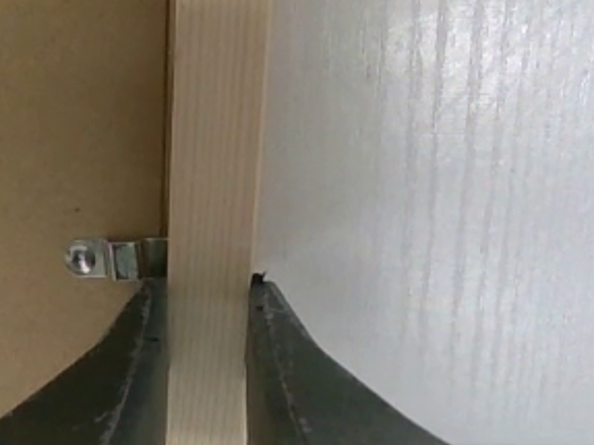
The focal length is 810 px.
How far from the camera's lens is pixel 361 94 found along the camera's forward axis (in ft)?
0.49

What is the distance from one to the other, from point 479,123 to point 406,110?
0.01 metres

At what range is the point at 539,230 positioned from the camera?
15.8 centimetres

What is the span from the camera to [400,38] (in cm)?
14.7

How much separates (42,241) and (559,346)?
10.6 centimetres

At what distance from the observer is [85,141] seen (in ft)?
0.49

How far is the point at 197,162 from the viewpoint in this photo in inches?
5.40

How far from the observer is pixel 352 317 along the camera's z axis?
0.536ft

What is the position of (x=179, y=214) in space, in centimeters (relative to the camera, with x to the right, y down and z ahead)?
(-2.1, -0.1, 13.9)

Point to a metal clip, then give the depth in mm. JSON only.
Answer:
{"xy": [112, 255], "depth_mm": 155}

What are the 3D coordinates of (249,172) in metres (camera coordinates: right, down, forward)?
(-0.008, -0.008, 0.139)

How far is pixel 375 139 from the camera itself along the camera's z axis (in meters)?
0.15

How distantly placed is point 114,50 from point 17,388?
74 mm

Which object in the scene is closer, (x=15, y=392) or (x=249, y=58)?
(x=249, y=58)

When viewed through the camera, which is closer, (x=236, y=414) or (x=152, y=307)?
(x=152, y=307)

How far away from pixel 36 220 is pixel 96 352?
5.9 cm

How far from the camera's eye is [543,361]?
16.7 cm
